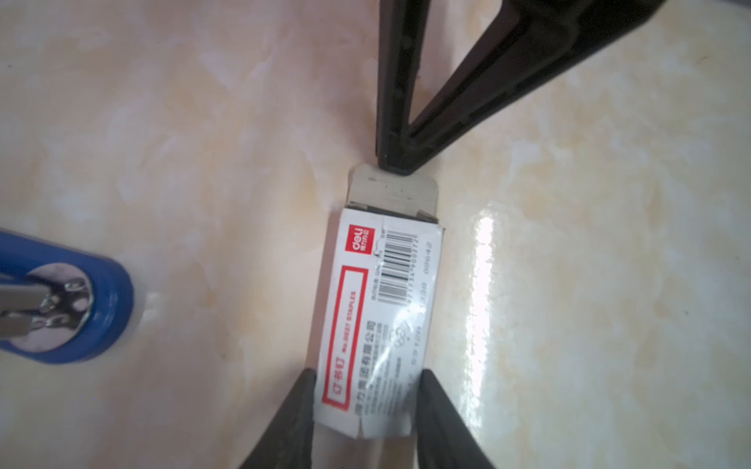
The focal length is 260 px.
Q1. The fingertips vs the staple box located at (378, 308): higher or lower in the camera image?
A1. lower

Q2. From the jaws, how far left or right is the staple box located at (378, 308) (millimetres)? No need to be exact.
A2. 5 millimeters to the right

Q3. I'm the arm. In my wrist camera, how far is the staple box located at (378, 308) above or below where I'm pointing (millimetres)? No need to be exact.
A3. 25 millimeters up

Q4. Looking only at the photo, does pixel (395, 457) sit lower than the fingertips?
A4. yes

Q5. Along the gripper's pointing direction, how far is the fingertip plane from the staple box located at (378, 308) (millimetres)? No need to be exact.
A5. 9 millimeters

